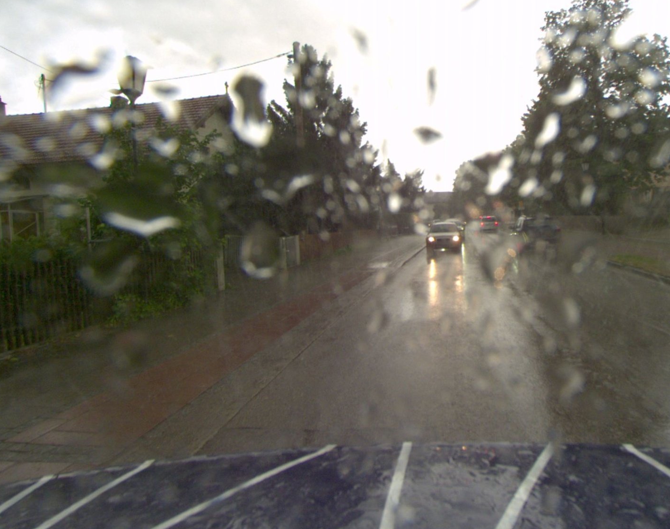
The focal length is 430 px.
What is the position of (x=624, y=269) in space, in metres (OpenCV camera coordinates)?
(8.06, 0.18, 10.77)

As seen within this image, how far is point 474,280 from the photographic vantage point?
1053 cm

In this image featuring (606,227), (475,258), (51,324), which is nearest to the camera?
(51,324)

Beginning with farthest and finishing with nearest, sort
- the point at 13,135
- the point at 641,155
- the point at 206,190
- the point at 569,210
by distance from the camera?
the point at 569,210
the point at 641,155
the point at 13,135
the point at 206,190

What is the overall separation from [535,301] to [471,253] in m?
11.7

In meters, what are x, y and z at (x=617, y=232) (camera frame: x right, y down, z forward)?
(14.65, -1.57, 20.04)

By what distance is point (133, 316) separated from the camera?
749 centimetres

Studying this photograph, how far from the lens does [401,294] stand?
31.7 feet

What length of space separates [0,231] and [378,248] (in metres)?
16.0

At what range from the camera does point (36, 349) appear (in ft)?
20.2

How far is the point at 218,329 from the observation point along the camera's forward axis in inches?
285

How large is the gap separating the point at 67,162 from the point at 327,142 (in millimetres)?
10761

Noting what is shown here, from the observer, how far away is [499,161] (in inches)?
2243

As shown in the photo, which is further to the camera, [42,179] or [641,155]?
[641,155]

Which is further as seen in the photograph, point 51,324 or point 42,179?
point 42,179

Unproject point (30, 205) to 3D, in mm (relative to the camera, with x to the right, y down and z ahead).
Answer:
(-10329, -2157, 16967)

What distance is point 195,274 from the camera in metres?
9.44

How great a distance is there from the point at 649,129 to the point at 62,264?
29208 millimetres

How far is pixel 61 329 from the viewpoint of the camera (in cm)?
643

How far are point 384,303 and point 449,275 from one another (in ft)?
14.0

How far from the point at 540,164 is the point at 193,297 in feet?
98.2

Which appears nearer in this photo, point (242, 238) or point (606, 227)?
point (242, 238)

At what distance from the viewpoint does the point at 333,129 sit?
2131cm
